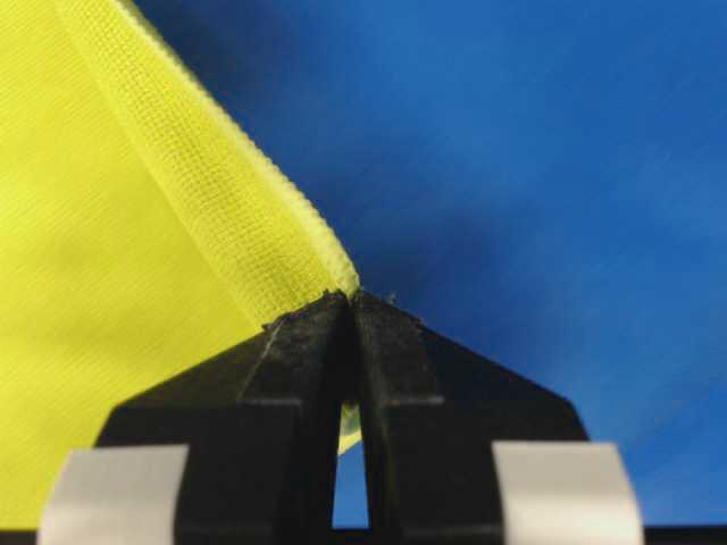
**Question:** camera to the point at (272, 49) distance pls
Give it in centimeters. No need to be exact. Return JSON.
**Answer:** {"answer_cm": 25}

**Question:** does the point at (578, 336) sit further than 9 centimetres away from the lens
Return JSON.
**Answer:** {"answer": true}

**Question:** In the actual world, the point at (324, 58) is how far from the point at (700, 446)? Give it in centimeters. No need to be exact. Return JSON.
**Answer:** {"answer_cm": 17}

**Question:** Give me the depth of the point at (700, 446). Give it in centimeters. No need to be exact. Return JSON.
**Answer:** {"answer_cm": 21}

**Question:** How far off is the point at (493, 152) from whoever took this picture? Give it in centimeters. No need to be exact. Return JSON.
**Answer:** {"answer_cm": 23}

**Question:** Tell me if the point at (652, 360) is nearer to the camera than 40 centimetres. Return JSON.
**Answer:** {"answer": true}

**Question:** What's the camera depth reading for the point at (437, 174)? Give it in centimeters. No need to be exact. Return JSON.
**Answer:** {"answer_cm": 23}

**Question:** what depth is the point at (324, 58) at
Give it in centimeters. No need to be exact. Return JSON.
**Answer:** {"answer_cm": 24}

